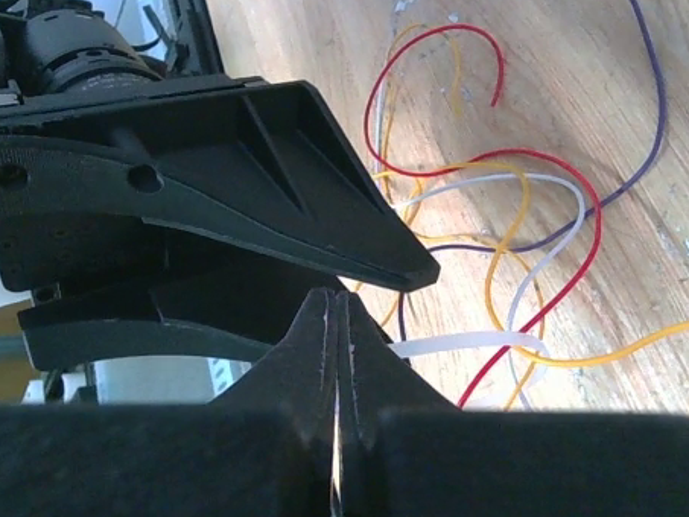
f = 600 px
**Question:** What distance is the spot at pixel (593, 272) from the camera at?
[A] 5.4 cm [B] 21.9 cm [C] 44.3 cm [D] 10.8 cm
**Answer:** [B]

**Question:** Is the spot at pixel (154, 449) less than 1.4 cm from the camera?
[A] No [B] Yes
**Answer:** [A]

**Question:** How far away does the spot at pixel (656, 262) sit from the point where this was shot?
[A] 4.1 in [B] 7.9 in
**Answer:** [B]

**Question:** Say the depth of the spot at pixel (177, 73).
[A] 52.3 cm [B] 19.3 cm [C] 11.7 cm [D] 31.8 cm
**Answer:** [A]

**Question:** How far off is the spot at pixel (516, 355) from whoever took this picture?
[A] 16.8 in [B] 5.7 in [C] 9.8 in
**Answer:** [C]

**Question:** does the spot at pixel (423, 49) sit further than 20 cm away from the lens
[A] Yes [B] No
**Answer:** [A]

